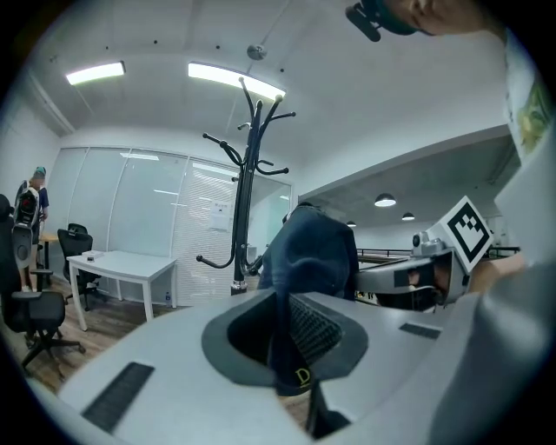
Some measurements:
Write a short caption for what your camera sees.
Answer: Coat rack in a bright office
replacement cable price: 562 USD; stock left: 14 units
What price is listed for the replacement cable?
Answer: The replacement cable is listed at 562 USD.
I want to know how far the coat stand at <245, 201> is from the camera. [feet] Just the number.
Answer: 1.3
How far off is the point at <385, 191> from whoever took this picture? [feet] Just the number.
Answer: 9.7
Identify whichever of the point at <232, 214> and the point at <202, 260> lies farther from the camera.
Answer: point at <232, 214>
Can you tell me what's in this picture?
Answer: A wide-angle view of a bright office shows a black coat rack with a dark garment near it, a white table, black office chairs, glass partitions and people at the edges, with parts of a white and black gripper in the foreground.
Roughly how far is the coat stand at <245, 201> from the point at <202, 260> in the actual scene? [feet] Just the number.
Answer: 0.8
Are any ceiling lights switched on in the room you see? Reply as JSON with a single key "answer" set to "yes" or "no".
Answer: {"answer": "yes"}
